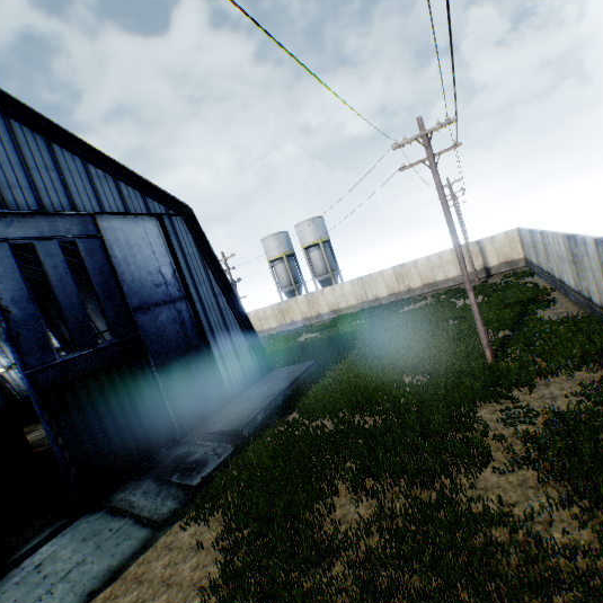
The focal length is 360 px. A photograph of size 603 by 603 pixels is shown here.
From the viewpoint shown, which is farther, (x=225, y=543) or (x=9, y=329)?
(x=9, y=329)

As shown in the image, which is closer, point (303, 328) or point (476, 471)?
point (476, 471)

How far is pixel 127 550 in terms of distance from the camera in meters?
10.2

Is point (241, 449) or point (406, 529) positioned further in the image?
point (241, 449)

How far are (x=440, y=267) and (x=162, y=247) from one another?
27.6m

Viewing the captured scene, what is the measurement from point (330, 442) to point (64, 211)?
13.6 meters

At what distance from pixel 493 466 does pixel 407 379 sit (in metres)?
7.81

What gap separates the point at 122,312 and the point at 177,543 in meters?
9.37

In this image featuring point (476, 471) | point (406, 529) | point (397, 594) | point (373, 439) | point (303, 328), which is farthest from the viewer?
point (303, 328)

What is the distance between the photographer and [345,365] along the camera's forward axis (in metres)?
19.7

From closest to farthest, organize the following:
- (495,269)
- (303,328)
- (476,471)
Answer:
1. (476,471)
2. (495,269)
3. (303,328)

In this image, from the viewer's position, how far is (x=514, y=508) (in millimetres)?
7065

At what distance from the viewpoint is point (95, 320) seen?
1084 inches

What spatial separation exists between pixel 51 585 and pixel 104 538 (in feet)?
5.05

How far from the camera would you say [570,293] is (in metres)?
18.0

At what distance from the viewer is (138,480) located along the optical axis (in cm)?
1329

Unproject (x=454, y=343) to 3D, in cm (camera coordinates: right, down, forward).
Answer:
(769, 212, 1776)

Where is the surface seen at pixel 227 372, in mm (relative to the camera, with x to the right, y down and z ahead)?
(-4148, 4022, 20266)

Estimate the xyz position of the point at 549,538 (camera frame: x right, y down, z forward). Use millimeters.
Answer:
(4430, 4233, 6186)

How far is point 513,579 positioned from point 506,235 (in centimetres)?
3363

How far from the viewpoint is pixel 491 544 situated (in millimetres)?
6406

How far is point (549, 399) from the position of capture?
10.5 metres

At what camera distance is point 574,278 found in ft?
54.7
